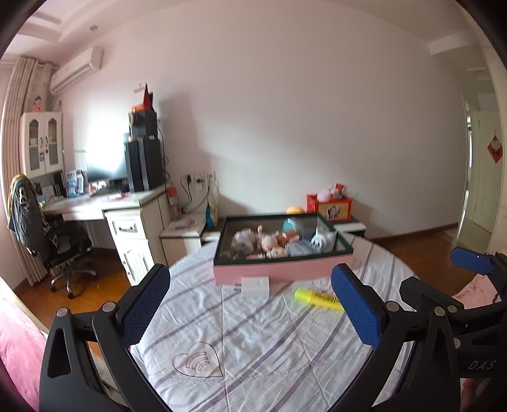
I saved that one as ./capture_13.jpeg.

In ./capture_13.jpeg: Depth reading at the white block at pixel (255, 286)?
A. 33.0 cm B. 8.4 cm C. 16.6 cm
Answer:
A
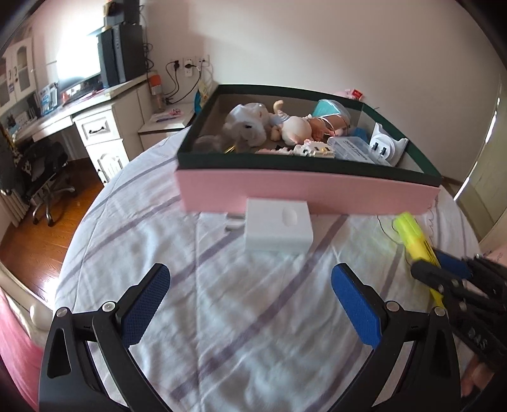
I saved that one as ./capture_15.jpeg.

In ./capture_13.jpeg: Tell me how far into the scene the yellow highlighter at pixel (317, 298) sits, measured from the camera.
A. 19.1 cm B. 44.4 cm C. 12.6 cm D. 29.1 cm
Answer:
D
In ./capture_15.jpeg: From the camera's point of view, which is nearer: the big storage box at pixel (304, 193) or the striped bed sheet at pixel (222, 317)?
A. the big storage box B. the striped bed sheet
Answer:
B
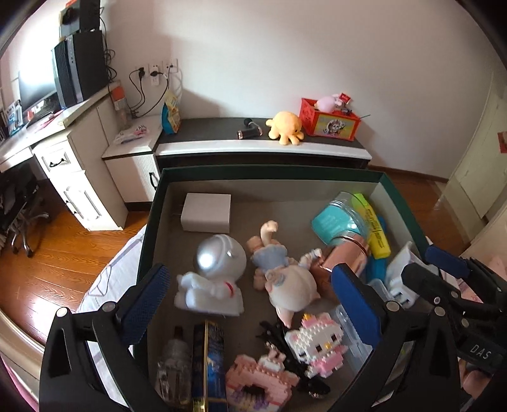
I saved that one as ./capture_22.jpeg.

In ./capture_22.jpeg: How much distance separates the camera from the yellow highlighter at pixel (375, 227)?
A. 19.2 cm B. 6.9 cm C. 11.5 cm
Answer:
A
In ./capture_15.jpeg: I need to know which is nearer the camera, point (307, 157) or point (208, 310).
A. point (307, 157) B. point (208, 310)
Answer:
B
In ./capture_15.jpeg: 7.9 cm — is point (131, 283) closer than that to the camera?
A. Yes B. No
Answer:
B
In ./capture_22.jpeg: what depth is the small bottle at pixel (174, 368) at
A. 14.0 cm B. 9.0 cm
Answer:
B
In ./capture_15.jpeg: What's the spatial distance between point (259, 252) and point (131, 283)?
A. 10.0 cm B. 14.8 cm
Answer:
A
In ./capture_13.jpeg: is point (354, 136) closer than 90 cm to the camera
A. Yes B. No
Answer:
B
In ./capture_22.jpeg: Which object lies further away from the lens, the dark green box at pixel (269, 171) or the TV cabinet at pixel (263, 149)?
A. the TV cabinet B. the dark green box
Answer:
A
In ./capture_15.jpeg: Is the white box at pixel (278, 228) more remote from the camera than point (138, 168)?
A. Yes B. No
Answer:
B
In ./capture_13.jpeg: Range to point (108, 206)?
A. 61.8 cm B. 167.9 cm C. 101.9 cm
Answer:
C
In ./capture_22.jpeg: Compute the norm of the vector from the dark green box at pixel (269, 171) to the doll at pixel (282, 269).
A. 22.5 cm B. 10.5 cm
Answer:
B
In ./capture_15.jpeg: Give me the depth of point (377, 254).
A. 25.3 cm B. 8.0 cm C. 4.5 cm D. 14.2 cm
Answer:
D
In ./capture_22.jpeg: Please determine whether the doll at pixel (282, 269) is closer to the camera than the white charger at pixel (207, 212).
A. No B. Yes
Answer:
B
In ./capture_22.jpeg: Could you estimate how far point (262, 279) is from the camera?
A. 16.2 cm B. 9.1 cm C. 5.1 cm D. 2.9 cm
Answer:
A
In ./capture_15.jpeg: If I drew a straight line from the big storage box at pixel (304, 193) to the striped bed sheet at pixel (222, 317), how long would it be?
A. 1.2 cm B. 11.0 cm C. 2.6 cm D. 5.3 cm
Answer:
B
